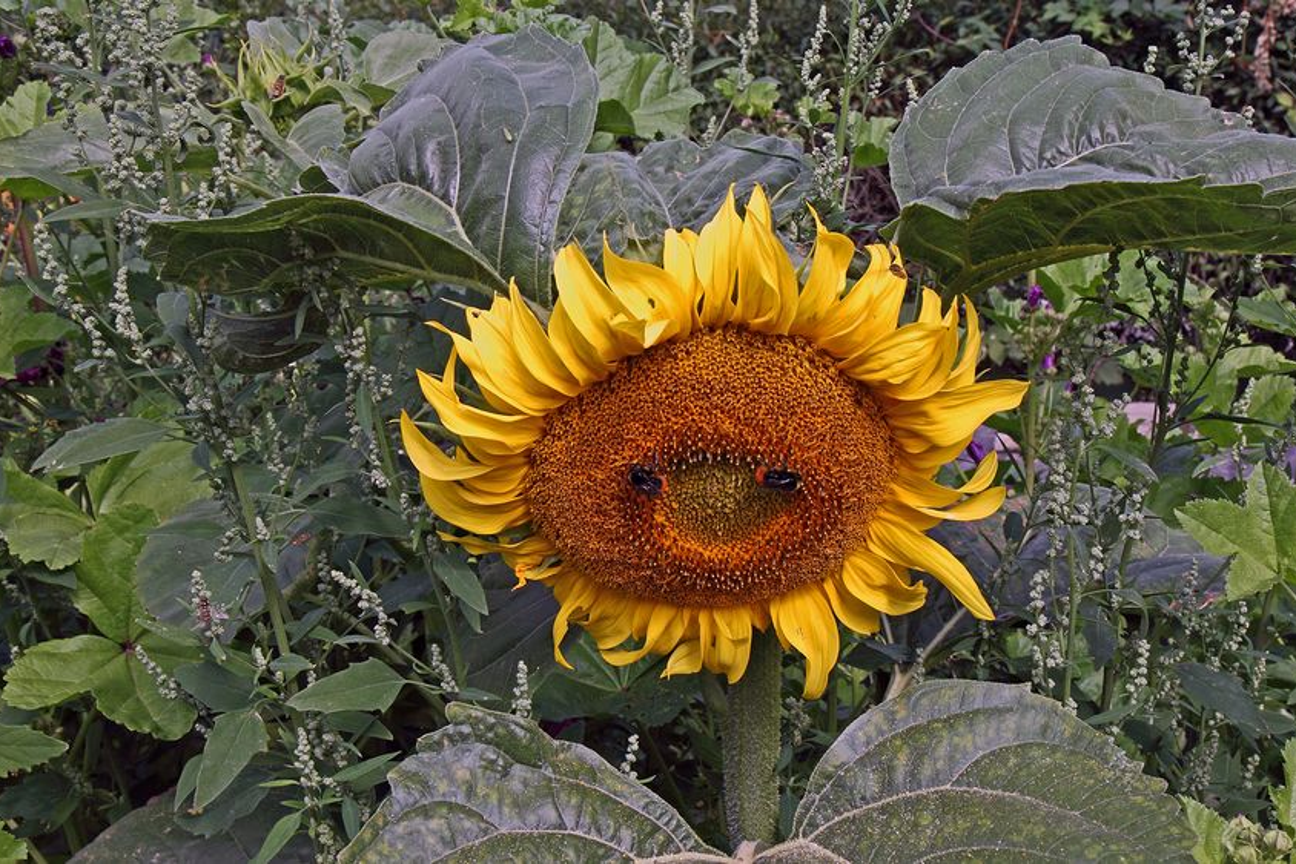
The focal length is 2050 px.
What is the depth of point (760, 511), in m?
0.837
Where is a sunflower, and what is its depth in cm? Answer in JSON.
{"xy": [714, 445], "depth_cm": 81.7}
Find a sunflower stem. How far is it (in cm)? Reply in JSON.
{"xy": [754, 746], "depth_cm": 87.4}
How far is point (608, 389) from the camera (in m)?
0.816
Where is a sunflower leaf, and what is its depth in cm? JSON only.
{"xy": [423, 181], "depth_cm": 89.9}
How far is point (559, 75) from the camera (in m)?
0.915
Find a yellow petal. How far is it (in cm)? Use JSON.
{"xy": [954, 412], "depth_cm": 83.5}
